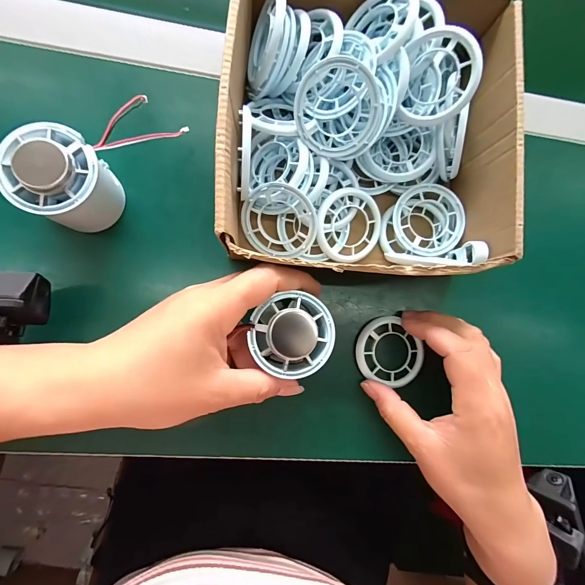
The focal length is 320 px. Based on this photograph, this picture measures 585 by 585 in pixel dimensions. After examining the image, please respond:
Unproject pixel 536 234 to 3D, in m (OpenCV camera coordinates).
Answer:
(0.272, -0.065, 0.352)

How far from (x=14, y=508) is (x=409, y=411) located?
1.101 meters

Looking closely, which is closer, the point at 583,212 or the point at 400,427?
the point at 400,427

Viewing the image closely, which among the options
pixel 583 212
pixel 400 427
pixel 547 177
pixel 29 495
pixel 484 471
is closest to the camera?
pixel 484 471

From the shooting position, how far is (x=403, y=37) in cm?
20.7

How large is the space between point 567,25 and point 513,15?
715 millimetres

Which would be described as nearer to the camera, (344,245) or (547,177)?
(344,245)

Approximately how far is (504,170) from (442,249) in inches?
2.62

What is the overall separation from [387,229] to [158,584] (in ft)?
0.959

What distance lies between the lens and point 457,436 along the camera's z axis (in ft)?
0.684

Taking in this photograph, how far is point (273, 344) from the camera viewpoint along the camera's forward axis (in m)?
0.198

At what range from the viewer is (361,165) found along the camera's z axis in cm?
25.3

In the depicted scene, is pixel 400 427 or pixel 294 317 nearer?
pixel 294 317

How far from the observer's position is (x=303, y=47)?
0.219 metres

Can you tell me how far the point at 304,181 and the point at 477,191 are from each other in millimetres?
136

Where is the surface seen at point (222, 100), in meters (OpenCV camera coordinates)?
(-0.041, -0.112, 0.184)

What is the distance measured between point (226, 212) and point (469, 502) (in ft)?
0.781

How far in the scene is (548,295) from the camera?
1.108 ft

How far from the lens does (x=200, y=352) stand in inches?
6.78

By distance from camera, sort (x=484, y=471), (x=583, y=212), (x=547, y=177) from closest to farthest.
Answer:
1. (x=484, y=471)
2. (x=583, y=212)
3. (x=547, y=177)

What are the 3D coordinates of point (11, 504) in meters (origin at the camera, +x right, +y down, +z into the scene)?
(-0.728, 0.550, 0.819)

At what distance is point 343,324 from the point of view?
260mm

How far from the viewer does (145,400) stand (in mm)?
165
